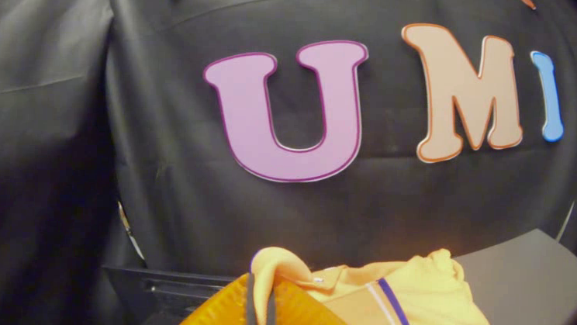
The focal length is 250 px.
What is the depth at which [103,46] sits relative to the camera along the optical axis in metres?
0.371

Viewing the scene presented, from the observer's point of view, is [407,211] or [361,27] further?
[407,211]

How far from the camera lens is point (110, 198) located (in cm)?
45.8

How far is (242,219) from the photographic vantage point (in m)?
0.536

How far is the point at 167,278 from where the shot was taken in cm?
27.9

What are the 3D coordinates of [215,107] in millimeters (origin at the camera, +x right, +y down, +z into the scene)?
(-147, -130, 491)

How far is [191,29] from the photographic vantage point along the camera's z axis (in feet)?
1.388

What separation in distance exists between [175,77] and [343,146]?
1.220ft

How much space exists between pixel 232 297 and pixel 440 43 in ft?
1.777

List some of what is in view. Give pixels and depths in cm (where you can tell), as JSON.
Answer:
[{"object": "garment", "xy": [428, 319]}, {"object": "dark panel", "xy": [164, 291], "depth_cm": 28.0}]

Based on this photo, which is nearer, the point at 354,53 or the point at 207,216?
the point at 354,53

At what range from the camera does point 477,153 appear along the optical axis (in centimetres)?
42.6

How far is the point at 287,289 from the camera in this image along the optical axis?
115 mm

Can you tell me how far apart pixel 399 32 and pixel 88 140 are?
0.642m

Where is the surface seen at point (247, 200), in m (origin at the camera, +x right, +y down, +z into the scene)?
(-0.087, 0.092, 0.527)

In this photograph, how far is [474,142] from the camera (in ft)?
1.373

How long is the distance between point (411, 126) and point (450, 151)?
106mm
